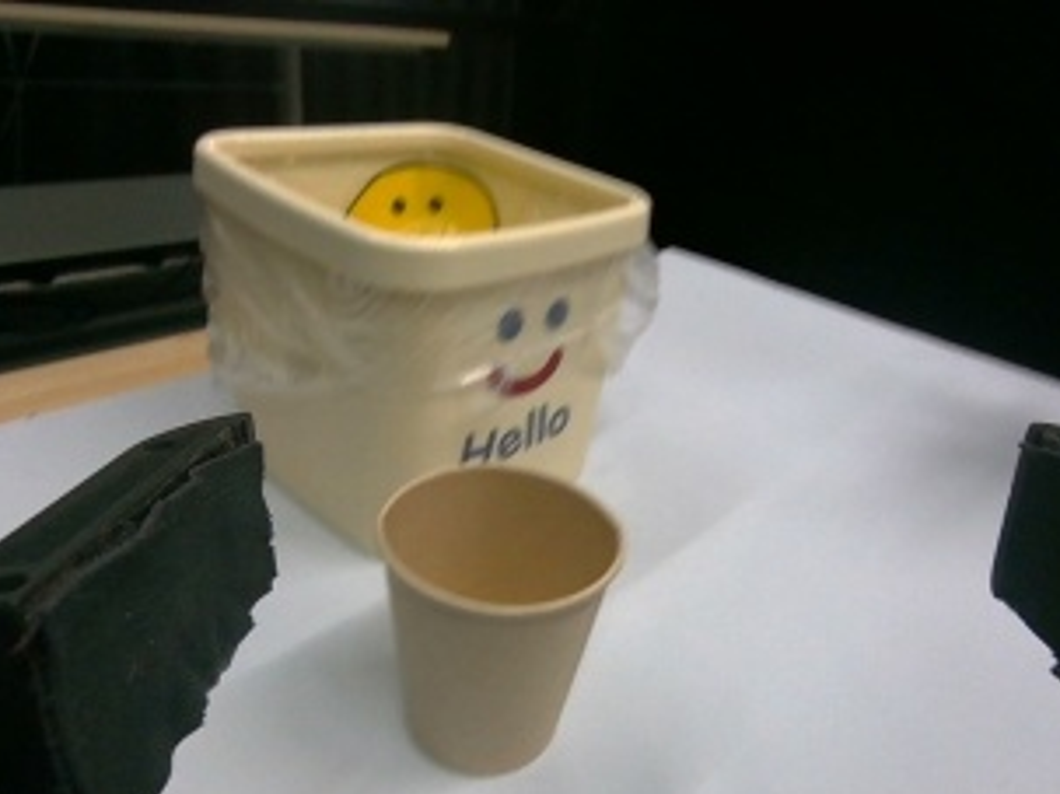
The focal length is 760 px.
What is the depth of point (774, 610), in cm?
33.8
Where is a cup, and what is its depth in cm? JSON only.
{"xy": [498, 638], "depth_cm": 20.7}
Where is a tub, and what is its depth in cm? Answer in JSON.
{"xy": [414, 316], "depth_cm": 26.9}
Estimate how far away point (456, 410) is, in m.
0.304
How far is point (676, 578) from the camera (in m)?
0.348
